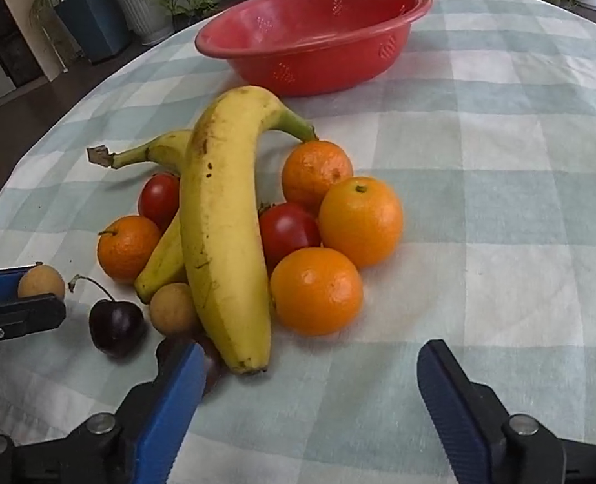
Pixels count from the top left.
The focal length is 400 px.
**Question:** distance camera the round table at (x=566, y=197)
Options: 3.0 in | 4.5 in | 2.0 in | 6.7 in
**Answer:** 6.7 in

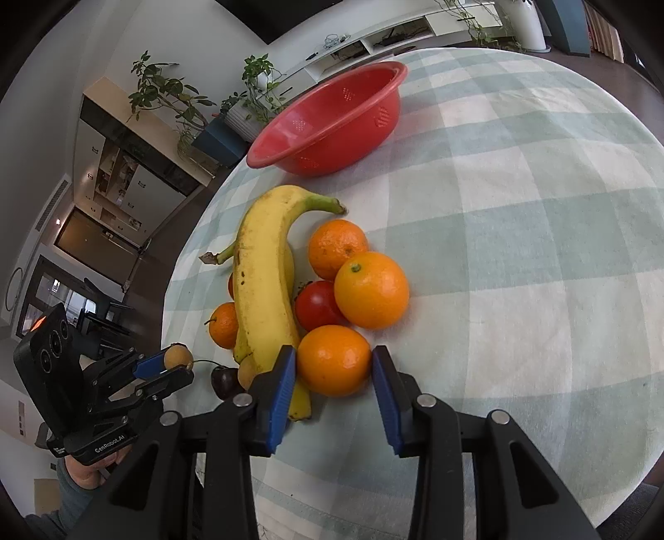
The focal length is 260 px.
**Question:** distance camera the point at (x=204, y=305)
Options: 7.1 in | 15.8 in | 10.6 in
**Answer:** 10.6 in

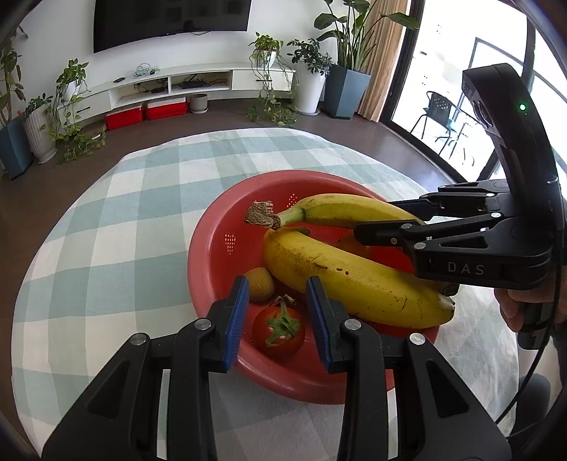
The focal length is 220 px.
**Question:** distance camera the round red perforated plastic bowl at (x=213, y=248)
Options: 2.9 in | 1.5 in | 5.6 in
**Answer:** 5.6 in

